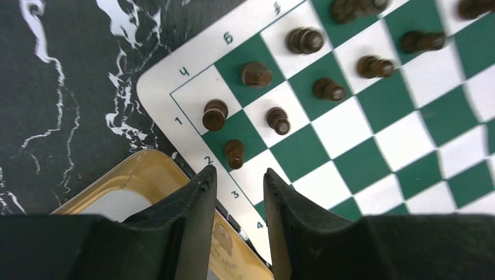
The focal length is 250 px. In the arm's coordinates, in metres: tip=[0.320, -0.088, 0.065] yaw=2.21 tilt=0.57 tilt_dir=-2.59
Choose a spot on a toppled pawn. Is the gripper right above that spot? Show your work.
Toppled pawn: at (234, 147)
Where the gripper would land: (237, 158)
Gap right in the picture ≈ -0.002 m
Gap up in the picture ≈ 0.004 m
Picture right, in the arm's axes = (cos(yaw), sin(yaw)) = (cos(2.21), sin(2.21)) = (-0.597, 0.803)
Picture up, in the arm's axes = (-sin(yaw), cos(yaw)) = (-0.803, -0.597)
Move = gap right × picture right + gap up × picture up = -0.002 × (-0.597, 0.803) + 0.004 × (-0.803, -0.597) = (-0.002, -0.004) m
Goal = tip + move = (0.320, -0.088) + (-0.002, -0.004) = (0.318, -0.092) m
Length of the move = √((-0.002)² + (-0.004)²) = 0.004 m
Lined up (within 0.02 m)? 0.004 < 0.02, so yes
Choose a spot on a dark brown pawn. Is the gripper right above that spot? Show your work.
Dark brown pawn: at (277, 121)
Where the gripper would land: (237, 158)
Gap right in the picture ≈ 0.025 m
Gap up in the picture ≈ 0.026 m
Picture right, in the arm's axes = (cos(yaw), sin(yaw)) = (cos(2.21), sin(2.21)) = (-0.597, 0.803)
Picture up, in the arm's axes = (-sin(yaw), cos(yaw)) = (-0.803, -0.597)
Move = gap right × picture right + gap up × picture up = 0.025 × (-0.597, 0.803) + 0.026 × (-0.803, -0.597) = (-0.036, 0.005) m
Goal = tip + move = (0.320, -0.088) + (-0.036, 0.005) = (0.284, -0.083) m
Length of the move = √((-0.036)² + 0.005²) = 0.036 m
Lined up (within 0.02 m)? 0.036 ≥ 0.02, so no
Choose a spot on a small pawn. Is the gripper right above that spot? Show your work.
Small pawn: at (419, 42)
Where the gripper would land: (237, 158)
Gap right in the picture ≈ 0.116 m
Gap up in the picture ≈ 0.076 m
Picture right, in the arm's axes = (cos(yaw), sin(yaw)) = (cos(2.21), sin(2.21)) = (-0.597, 0.803)
Picture up, in the arm's axes = (-sin(yaw), cos(yaw)) = (-0.803, -0.597)
Move = gap right × picture right + gap up × picture up = 0.116 × (-0.597, 0.803) + 0.076 × (-0.803, -0.597) = (-0.130, 0.048) m
Goal = tip + move = (0.320, -0.088) + (-0.130, 0.048) = (0.190, -0.040) m
Length of the move = √((-0.130)² + 0.048²) = 0.139 m
Lined up (within 0.02 m)? 0.139 ≥ 0.02, so no
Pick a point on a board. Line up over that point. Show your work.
Board: at (386, 153)
Where the gripper would land: (237, 158)
Gap right in the picture ≈ 0.118 m
Gap up in the picture ≈ -0.005 m
Picture right, in the arm's axes = (cos(yaw), sin(yaw)) = (cos(2.21), sin(2.21)) = (-0.597, 0.803)
Picture up, in the arm's axes = (-sin(yaw), cos(yaw)) = (-0.803, -0.597)
Move = gap right × picture right + gap up × picture up = 0.118 × (-0.597, 0.803) + (-0.005) × (-0.803, -0.597) = (-0.066, 0.098) m
Goal = tip + move = (0.320, -0.088) + (-0.066, 0.098) = (0.254, 0.010) m
Length of the move = √((-0.066)² + 0.098²) = 0.118 m
Lined up before the move (within 0.02 m)? 0.118 ≥ 0.02, so no
